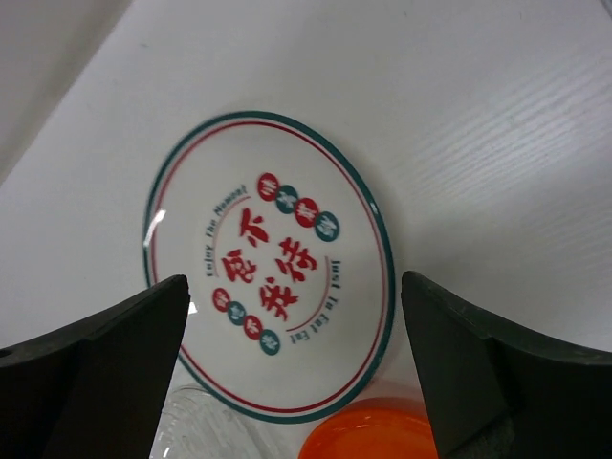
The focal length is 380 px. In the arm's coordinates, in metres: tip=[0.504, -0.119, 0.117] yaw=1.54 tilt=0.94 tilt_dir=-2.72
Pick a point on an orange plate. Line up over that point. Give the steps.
Orange plate: at (377, 429)
Spot straight below the gripper: (371, 257)
Error right in the picture ≈ 0.003 m
Error up in the picture ≈ -0.102 m
Picture right, in the arm's axes = (cos(yaw), sin(yaw)) = (cos(1.54), sin(1.54)) = (0.031, 1.000)
Picture up, in the arm's axes = (-sin(yaw), cos(yaw)) = (-1.000, 0.031)
Move = error right * picture right + error up * picture up = 0.003 * (0.031, 1.000) + (-0.102) * (-1.000, 0.031) = (0.102, 0.000) m
New position = tip + move = (0.504, -0.119) + (0.102, 0.000) = (0.606, -0.119) m
Length of the move = sqrt(0.102^2 + 0.000^2) = 0.102 m
Already lined up (within 0.02 m)? 0.102 >= 0.02, so no
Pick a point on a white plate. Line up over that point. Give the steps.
White plate: at (260, 210)
Spot straight below the gripper: (371, 257)
Error right in the picture ≈ -0.079 m
Error up in the picture ≈ 0.028 m
Picture right, in the arm's axes = (cos(yaw), sin(yaw)) = (cos(1.54), sin(1.54)) = (0.031, 1.000)
Picture up, in the arm's axes = (-sin(yaw), cos(yaw)) = (-1.000, 0.031)
Move = error right * picture right + error up * picture up = -0.079 * (0.031, 1.000) + 0.028 * (-1.000, 0.031) = (-0.030, -0.078) m
New position = tip + move = (0.504, -0.119) + (-0.030, -0.078) = (0.474, -0.197) m
Length of the move = sqrt((-0.030)^2 + (-0.078)^2) = 0.084 m
Already lined up (within 0.02 m)? 0.084 >= 0.02, so no
